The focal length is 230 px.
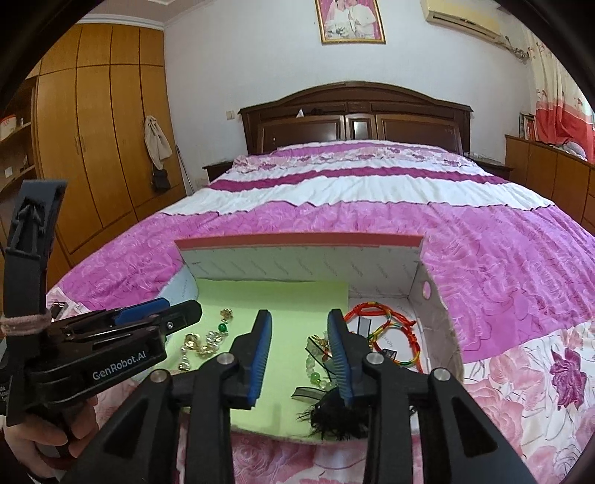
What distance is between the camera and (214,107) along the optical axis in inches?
65.80

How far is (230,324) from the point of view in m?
0.233

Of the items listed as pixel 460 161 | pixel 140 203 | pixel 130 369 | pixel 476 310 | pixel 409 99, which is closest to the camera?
pixel 130 369

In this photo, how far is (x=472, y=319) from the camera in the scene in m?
0.176

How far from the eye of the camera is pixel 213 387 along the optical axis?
61 mm

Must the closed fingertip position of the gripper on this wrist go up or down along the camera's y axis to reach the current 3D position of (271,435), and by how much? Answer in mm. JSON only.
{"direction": "down", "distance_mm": 63}

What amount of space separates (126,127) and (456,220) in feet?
7.303

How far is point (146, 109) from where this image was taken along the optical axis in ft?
4.629

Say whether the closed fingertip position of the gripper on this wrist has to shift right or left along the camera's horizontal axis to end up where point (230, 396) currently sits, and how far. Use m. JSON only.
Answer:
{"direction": "left", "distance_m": 0.023}

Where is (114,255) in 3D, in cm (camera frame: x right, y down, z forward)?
(-44.5, -0.9, 42.2)

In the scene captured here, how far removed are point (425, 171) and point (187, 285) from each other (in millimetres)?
909

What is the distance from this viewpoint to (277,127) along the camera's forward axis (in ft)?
5.375

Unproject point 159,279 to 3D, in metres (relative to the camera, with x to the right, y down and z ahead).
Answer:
(-0.222, 0.033, 0.317)

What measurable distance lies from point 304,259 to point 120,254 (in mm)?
468

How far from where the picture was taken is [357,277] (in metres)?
0.226

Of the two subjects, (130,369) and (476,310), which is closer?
(130,369)

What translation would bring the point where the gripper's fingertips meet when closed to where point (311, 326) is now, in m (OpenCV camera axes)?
(0.012, 0.030, 0.089)

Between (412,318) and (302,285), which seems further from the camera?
(302,285)

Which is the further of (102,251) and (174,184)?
(174,184)

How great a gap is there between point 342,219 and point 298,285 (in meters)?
0.212

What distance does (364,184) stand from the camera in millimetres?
632

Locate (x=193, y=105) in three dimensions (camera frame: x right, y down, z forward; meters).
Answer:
(-1.009, -1.486, 1.667)

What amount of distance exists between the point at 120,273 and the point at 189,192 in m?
2.140

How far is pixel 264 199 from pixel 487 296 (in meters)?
0.570

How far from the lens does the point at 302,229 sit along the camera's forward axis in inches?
15.63

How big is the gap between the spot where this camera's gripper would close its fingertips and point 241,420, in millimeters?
100

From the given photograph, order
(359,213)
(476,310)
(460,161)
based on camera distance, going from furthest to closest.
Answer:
(460,161), (359,213), (476,310)
